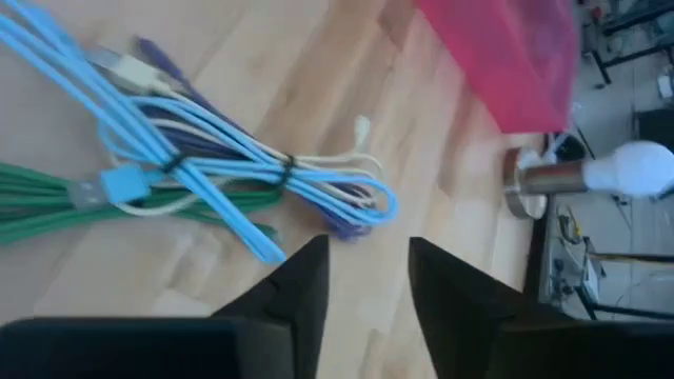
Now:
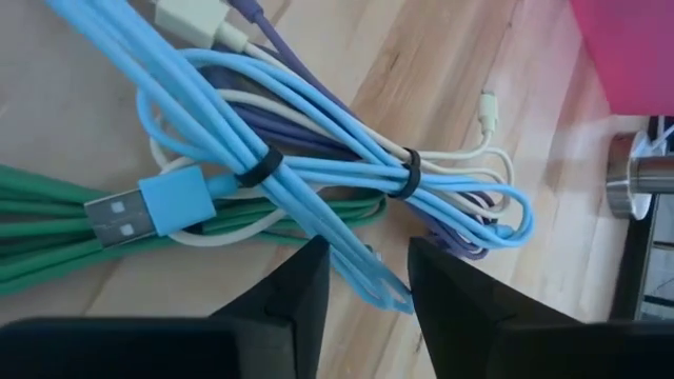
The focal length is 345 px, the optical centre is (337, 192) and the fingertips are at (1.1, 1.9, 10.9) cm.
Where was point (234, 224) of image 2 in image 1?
[163, 203]
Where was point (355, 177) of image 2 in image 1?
[243, 171]
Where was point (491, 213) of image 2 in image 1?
[359, 199]
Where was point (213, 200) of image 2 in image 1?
[149, 186]
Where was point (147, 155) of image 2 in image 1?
[106, 158]
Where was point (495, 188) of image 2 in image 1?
[361, 181]
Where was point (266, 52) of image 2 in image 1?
[184, 96]
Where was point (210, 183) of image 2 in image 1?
[147, 176]
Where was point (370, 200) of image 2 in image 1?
[268, 191]
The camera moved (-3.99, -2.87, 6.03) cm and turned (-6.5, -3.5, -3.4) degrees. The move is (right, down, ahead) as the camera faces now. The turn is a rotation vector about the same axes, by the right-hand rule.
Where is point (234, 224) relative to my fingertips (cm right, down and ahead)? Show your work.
Match in image 1: (163, 203)
Lens distortion: small
With the camera's turn undone = (163, 203) rotated by (6.5, 3.5, 3.4) degrees = (189, 155)
Shift in y = 155 - 224 = -69 px
Pixels from centre = 155 - 192 = -37 px
Depth = (focal length * move down - pixels from centre * move ahead) / shift = (345 * (-2.87) - (-37) * 6.03) / (-69) = (-990.15 - (-223.11)) / (-69) = -767.04 / (-69) = 11.1 cm
Right of the camera = (x - centre x) * depth / focal length = (234 - 337) * 11.1 / 345 = -3.3 cm
Down from the camera = (y - centre y) * depth / focal length = (224 - 192) * 11.1 / 345 = 1.0 cm
From the fingertips = (right, down, depth) - fingertips = (-3.3, 1.0, 11.1) - (1.1, 1.9, 10.9) = (-4.4, -0.9, 0.2) cm
Between the fingers? maybe
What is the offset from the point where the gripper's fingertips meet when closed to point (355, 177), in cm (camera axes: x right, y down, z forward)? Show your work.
Match in image 1: (243, 171)
Lens distortion: small
With the camera's turn undone = (243, 171) rotated by (6.5, 3.5, 3.4) degrees = (267, 127)
Shift in x = 267 - 355 = -88 px
Pixels from centre = 267 - 337 = -70 px
Depth = (focal length * move right - pixels from centre * move ahead) / shift = (345 * (-3.99) - (-70) * 6.03) / (-88) = (-1376.55 - (-422.1)) / (-88) = -954.45 / (-88) = 10.8 cm
Right of the camera = (x - centre x) * depth / focal length = (355 - 337) * 10.8 / 345 = 0.6 cm
Down from the camera = (y - centre y) * depth / focal length = (177 - 192) * 10.8 / 345 = -0.5 cm
From the fingertips = (right, down, depth) - fingertips = (0.6, -0.5, 10.8) - (1.1, 1.9, 10.9) = (-0.5, -2.4, -0.1) cm
Between the fingers? no
